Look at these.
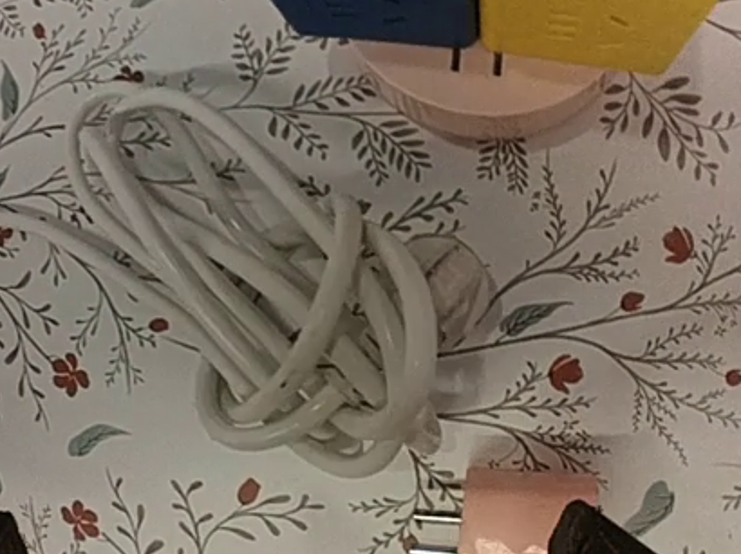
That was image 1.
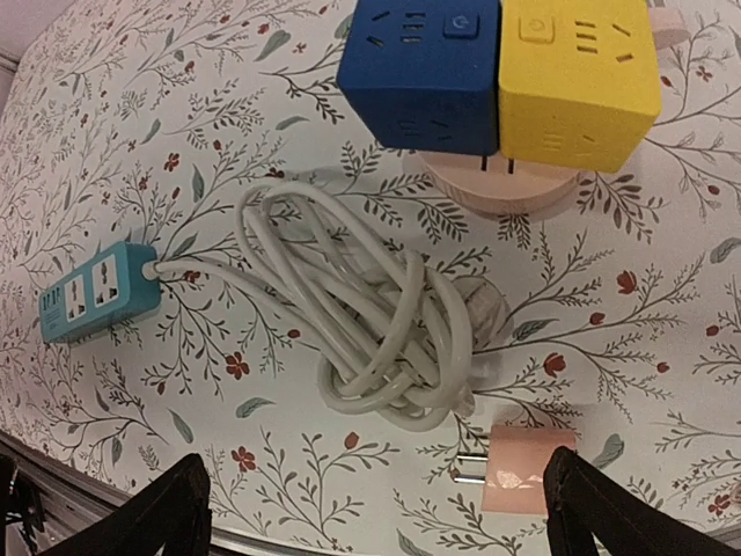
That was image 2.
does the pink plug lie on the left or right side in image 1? right
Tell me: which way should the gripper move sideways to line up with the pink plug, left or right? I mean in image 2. right
